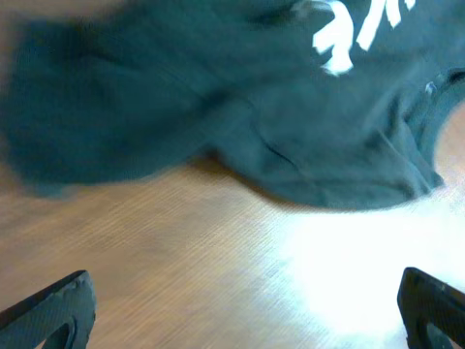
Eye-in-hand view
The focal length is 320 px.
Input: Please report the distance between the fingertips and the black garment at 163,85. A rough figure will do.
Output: approx. 5 in
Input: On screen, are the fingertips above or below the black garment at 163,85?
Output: below
